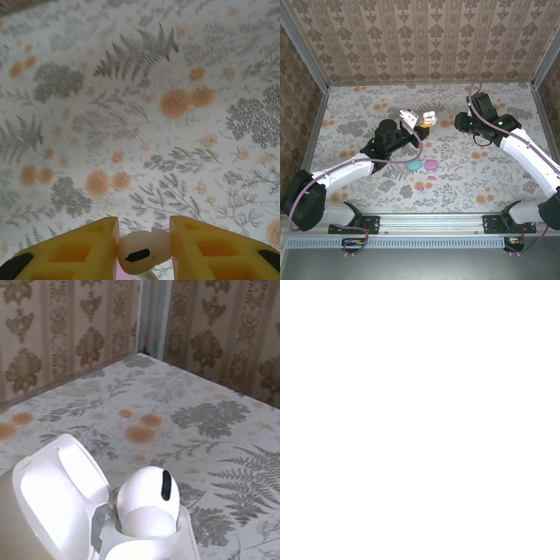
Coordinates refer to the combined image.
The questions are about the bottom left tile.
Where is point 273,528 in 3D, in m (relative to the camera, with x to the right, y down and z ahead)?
(0.140, 0.114, 0.446)

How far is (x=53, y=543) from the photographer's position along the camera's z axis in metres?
0.063

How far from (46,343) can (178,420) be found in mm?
239

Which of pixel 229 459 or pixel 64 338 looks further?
pixel 64 338

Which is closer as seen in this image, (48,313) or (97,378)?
(48,313)

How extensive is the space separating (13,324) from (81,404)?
14.5 centimetres

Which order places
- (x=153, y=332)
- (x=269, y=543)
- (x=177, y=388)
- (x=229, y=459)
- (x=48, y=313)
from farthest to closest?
(x=153, y=332), (x=177, y=388), (x=48, y=313), (x=229, y=459), (x=269, y=543)

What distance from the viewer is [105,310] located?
29.52 inches

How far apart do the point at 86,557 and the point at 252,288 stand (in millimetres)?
696

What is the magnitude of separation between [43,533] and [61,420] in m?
0.537

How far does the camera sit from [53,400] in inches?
25.02

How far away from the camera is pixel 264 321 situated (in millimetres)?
706

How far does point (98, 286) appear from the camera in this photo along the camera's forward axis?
714 millimetres

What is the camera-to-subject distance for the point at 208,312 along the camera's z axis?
0.767 m

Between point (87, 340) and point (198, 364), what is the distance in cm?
21.6

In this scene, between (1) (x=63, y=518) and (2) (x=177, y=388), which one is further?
(2) (x=177, y=388)

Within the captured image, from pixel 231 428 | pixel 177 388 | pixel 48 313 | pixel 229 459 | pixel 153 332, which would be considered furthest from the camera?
pixel 153 332

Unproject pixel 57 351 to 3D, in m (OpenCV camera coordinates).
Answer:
(-0.133, -0.108, 0.695)

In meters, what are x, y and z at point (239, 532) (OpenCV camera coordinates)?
(0.102, 0.116, 0.437)

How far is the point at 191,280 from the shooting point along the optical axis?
0.768 m

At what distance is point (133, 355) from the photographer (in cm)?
79.4

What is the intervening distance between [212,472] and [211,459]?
0.026 m

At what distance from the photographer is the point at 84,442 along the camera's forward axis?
1.805ft
